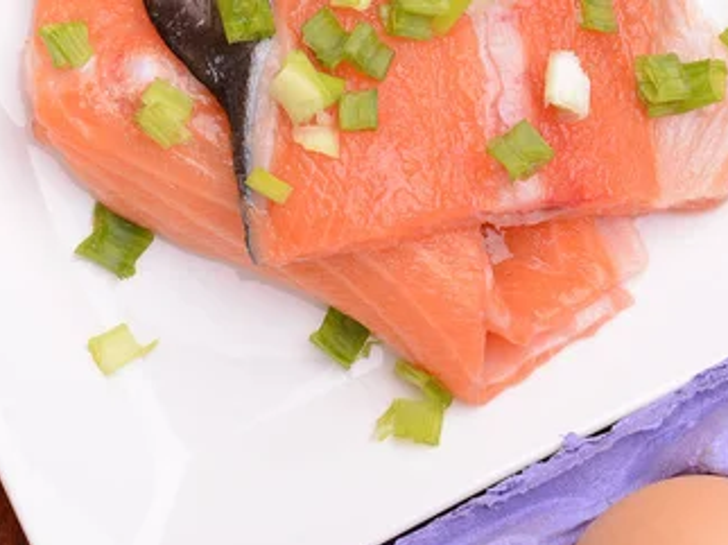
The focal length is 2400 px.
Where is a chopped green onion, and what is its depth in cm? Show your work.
Location: (697, 89)
Endpoints: (652, 116), (724, 66)
Size in the image = √((724 - 652)² + (116 - 66)²) = 88 px
Actual size ≈ 1.7 cm
Depth = focal length · actual size / size in the image = 2400 · 1.7 / 88 = 46.4 cm
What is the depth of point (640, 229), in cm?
46.7
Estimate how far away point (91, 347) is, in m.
0.447
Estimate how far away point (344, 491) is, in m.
0.448
